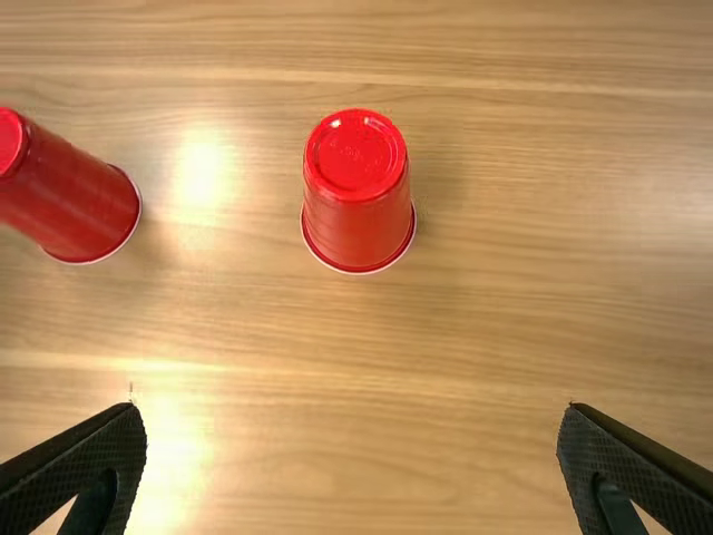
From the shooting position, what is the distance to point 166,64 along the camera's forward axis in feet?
1.369

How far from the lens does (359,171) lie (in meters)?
0.259

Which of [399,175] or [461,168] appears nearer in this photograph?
[399,175]

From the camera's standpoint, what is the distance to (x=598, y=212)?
1.204 ft

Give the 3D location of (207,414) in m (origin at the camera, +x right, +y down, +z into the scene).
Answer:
(-0.111, 0.113, 0.337)

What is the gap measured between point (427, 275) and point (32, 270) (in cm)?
33.8

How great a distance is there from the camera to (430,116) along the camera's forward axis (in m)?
0.394

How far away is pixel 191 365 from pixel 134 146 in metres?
0.209

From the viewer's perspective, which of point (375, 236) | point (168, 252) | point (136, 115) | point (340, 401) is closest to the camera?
point (375, 236)

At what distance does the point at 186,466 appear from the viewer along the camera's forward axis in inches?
12.90

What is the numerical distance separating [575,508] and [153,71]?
0.471m

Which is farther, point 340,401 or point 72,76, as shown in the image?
point 72,76

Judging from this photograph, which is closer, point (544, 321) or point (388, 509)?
point (388, 509)

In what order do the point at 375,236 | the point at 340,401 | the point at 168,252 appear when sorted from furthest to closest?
1. the point at 168,252
2. the point at 340,401
3. the point at 375,236

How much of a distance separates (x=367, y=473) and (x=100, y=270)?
27.6 centimetres

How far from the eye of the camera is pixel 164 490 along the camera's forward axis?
324 millimetres

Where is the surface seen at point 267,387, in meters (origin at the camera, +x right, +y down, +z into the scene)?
(-0.064, 0.093, 0.340)

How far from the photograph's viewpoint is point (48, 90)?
0.414 meters

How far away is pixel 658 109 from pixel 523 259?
0.196 meters

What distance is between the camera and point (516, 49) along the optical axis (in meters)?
0.409

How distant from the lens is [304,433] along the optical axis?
0.331 m

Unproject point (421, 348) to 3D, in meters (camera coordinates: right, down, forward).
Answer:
(0.057, 0.063, 0.344)

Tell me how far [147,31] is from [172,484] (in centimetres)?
41.9
